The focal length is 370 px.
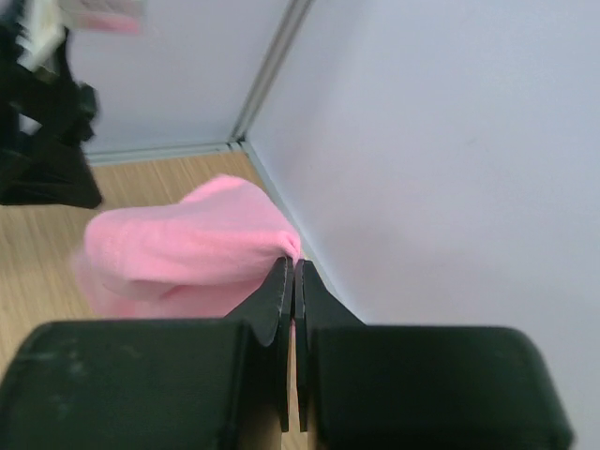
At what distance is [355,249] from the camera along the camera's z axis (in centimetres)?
69.3

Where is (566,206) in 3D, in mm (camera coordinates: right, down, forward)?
(310, -21, 425)

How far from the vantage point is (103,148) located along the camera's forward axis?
0.722 metres

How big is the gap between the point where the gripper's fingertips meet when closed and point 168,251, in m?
0.064

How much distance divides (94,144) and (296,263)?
716 mm

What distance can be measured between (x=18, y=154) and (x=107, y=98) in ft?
1.618

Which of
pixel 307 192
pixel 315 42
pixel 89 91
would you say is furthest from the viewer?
pixel 307 192

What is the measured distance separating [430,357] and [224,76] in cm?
77.6

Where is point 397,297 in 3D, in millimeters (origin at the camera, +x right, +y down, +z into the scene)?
(167, 127, 639)

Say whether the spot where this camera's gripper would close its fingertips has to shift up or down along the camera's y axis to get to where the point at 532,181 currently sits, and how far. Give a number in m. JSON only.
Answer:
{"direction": "up", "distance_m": 0.071}

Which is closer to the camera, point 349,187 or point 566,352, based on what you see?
point 566,352

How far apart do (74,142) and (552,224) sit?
495mm

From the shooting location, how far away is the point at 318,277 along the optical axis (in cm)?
12.1

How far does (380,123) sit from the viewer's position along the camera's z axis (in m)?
0.595

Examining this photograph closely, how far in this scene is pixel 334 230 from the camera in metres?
0.724

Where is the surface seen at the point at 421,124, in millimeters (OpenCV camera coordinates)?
(178, -149, 542)

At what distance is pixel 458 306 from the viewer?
1.817 feet

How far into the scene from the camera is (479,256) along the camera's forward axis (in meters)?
0.515

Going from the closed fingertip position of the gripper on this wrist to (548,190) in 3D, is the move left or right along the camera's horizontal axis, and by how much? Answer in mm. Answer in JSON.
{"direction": "right", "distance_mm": 299}

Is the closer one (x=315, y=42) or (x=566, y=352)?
(x=566, y=352)

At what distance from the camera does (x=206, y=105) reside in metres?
0.770

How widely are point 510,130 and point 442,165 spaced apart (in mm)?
101

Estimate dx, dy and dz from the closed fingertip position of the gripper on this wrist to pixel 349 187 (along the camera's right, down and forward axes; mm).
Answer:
(90, -85, 525)

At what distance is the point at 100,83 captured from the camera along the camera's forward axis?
1.989ft

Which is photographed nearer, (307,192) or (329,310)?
(329,310)

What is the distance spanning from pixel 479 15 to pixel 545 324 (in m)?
0.401

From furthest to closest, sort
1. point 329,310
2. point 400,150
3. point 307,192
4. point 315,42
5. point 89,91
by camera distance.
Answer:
1. point 307,192
2. point 315,42
3. point 400,150
4. point 89,91
5. point 329,310
